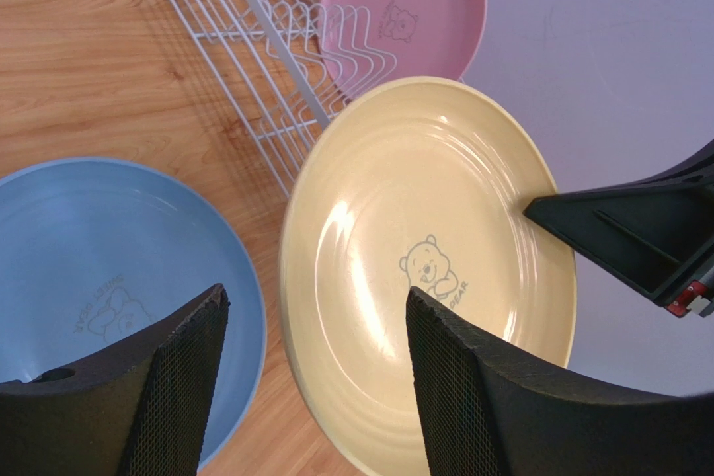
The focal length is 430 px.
Would the fingertips end up beyond the yellow plate at 404,198 if the gripper moved forward exactly 12cm? Reply YES or NO. Answer: YES
With the pink plate at 404,30 as the reference, is the yellow plate at 404,198 down or up on screen? Answer: down
quick depth q: does the yellow plate at 404,198 need to go farther from the cam or closer to the cam to get to the pink plate at 404,30? Answer: farther
Is the pink plate at 404,30 located right or left of the gripper in the camera view? Answer: right
